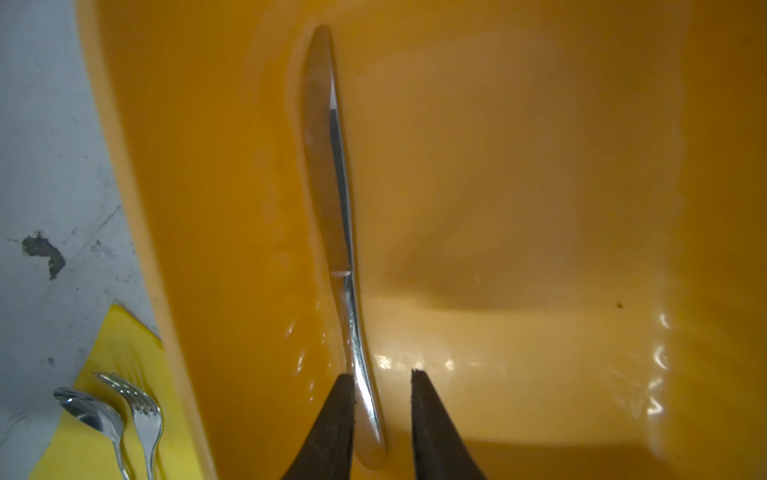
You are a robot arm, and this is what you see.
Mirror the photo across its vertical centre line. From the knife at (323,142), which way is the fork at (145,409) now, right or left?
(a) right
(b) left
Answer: a
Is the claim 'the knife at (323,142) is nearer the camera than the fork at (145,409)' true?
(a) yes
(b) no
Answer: a
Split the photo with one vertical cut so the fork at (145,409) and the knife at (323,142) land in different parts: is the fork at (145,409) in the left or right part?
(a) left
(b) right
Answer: a
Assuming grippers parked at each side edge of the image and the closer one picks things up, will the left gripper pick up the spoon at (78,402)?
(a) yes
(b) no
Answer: a
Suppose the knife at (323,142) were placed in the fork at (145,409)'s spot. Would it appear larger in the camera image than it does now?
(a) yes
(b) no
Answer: b
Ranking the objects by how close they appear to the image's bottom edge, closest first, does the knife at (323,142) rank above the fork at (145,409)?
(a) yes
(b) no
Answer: b
